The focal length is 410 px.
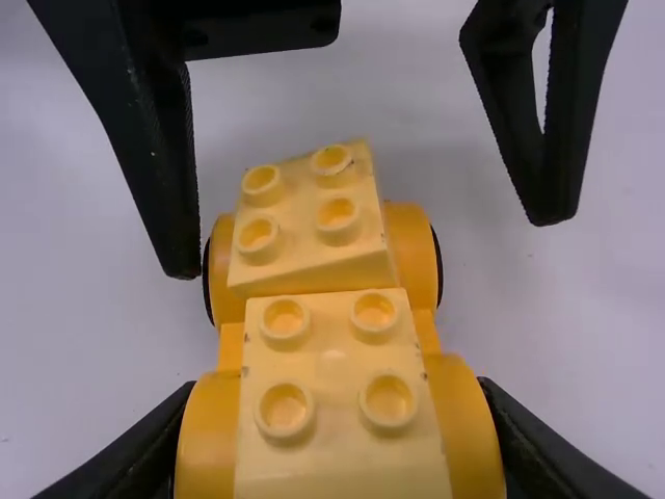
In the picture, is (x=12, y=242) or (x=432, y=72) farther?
(x=432, y=72)

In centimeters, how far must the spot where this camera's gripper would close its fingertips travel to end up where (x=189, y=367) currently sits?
5.0

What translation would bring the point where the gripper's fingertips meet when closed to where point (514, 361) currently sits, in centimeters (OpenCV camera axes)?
(5.2, -0.4, 2.4)

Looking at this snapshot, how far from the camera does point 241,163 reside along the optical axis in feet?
0.597

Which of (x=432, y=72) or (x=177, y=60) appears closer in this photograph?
(x=177, y=60)

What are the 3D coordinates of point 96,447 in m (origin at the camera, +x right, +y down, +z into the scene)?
(-0.062, 0.050, 0.105)

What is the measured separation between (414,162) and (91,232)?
135mm

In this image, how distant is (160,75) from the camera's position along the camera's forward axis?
107 millimetres

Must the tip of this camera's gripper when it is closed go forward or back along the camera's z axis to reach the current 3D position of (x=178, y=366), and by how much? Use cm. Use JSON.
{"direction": "forward", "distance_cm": 2.5}

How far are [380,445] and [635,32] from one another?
32.4 centimetres

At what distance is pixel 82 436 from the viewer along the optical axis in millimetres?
107

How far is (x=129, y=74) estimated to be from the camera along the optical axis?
0.259 ft

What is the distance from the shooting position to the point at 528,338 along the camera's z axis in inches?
4.85

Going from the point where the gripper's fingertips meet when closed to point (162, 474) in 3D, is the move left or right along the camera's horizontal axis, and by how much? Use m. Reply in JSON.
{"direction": "left", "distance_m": 0.026}

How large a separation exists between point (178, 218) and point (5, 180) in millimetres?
143

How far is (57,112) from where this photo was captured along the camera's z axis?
213 millimetres

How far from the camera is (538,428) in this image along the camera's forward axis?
0.220ft

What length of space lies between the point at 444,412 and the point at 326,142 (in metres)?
0.144

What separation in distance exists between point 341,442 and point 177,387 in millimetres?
68

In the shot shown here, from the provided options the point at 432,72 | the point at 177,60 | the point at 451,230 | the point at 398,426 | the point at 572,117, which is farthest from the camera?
the point at 432,72

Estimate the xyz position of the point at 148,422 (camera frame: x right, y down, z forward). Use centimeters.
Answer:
(-3.3, 3.0, 7.2)

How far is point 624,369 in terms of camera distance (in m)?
0.116

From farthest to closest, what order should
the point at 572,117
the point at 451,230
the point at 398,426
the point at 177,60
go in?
the point at 451,230 → the point at 177,60 → the point at 572,117 → the point at 398,426

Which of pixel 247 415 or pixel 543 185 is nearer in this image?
pixel 247 415

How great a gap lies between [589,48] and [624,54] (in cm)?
20.7

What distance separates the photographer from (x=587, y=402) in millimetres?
110

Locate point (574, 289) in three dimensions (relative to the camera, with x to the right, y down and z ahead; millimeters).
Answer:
(80, 12, 134)
